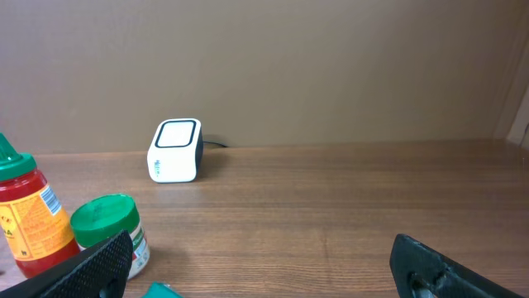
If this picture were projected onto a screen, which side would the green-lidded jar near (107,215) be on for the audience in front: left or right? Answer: left
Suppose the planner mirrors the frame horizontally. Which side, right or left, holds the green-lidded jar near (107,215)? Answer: right
